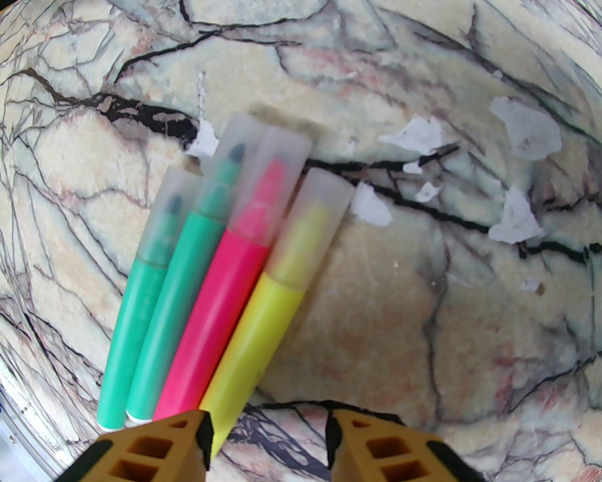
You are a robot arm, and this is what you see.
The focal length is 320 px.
> Would the gripper fingertips undershoot the yellow pen @ (x=320, y=204) given a forward move of 20mm?
Yes
> Which vertical direction in the image takes the gripper away from the pink pen @ (x=268, y=180), down or up?
down
> The gripper should line up with the yellow pen @ (x=320, y=204); which way should it move sideways?
right
> How should the pink pen @ (x=268, y=180) be displaced, using the camera's left/right, up/down and forward/back directions, so that it sits where the yellow pen @ (x=320, y=204) is? (Unit: mm)
right by 16, then down by 8, then forward by 0
